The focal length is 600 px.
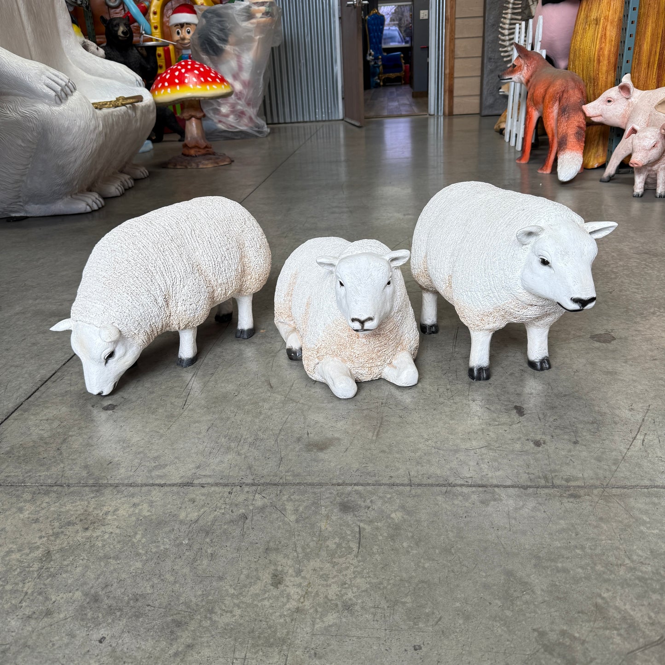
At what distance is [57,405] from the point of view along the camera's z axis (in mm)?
2355

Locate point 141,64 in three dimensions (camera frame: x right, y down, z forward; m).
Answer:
(-2.90, -4.09, 9.07)

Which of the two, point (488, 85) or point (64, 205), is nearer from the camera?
point (64, 205)

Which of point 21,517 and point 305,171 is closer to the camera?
point 21,517

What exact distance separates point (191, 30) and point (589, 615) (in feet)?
30.3

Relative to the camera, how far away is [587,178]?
17.9 feet

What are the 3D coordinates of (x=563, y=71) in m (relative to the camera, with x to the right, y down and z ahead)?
(2.15, -2.42, 5.53)

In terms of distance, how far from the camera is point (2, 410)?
7.67 feet

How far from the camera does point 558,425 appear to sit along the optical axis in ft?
6.70

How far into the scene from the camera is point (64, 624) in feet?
4.60

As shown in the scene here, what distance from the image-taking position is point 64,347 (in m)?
2.85

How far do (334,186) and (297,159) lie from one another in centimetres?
179

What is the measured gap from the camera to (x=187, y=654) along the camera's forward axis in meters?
1.31

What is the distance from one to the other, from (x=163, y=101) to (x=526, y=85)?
13.0 ft

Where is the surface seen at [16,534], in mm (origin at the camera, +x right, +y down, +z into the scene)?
(-899, 575, 1693)

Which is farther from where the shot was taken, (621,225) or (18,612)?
(621,225)

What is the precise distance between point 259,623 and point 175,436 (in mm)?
887

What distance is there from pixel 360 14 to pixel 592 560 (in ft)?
29.0

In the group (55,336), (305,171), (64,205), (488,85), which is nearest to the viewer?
(55,336)

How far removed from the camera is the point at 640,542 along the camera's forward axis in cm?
153

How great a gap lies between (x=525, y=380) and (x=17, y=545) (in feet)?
5.96

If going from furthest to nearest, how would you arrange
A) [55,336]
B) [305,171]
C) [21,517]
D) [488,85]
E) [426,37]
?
[426,37]
[488,85]
[305,171]
[55,336]
[21,517]

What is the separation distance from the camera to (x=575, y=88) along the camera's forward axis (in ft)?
17.3
